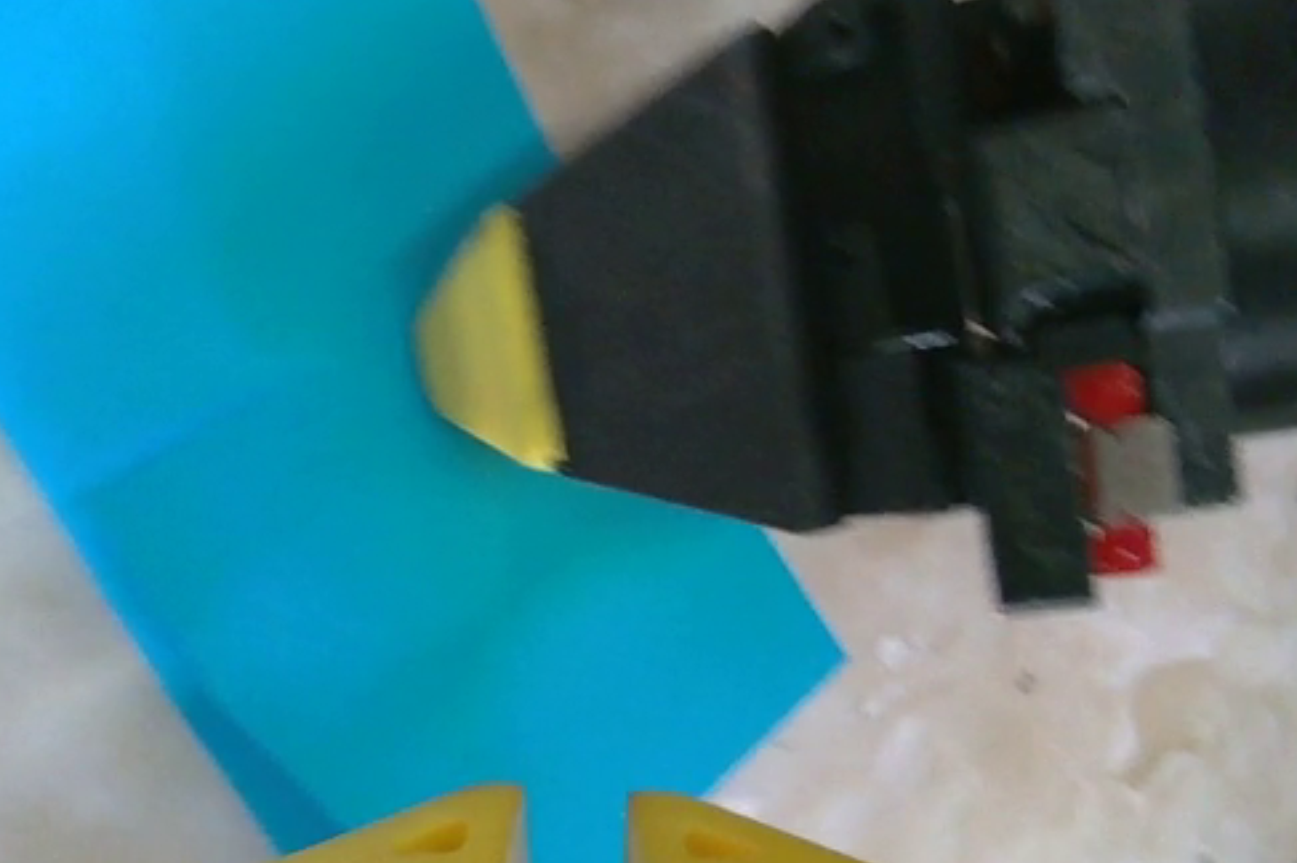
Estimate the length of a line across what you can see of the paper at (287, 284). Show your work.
Real span ≈ 9.7 cm
Edge pixels: (22, 457), (536, 123)
Apparent span = √((536 - 22)² + (457 - 123)²) = 613 px
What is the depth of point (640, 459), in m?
0.13
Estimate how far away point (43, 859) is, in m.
0.14
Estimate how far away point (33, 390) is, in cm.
14.0
